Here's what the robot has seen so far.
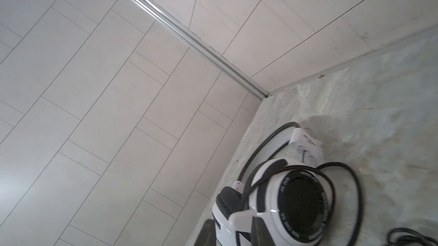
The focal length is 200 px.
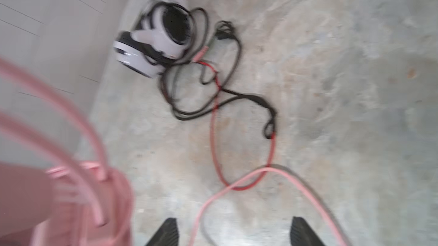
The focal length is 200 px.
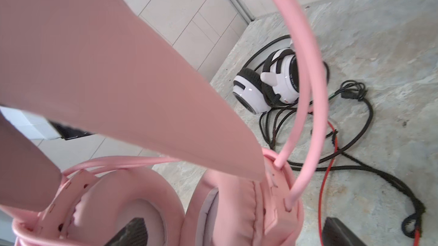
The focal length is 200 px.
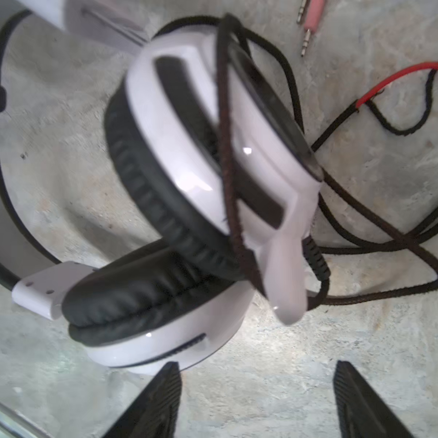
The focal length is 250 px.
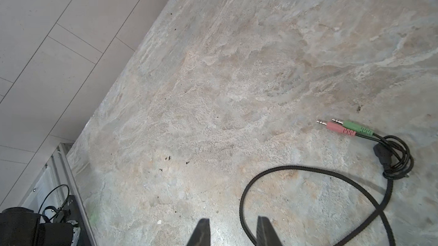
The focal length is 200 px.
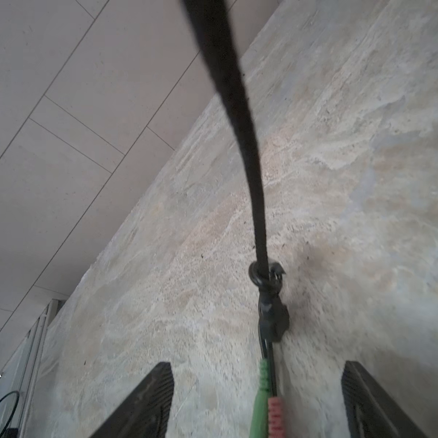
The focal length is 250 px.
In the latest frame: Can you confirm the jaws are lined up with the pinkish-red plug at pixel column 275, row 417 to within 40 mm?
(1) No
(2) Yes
(2) Yes
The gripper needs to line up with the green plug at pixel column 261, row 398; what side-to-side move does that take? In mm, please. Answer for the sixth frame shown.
4 mm right
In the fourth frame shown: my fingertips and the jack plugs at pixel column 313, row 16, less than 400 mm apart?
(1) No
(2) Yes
(2) Yes
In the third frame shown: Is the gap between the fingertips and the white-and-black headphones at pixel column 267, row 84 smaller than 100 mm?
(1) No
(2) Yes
(1) No
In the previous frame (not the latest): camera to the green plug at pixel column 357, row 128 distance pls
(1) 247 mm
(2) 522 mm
(1) 247 mm
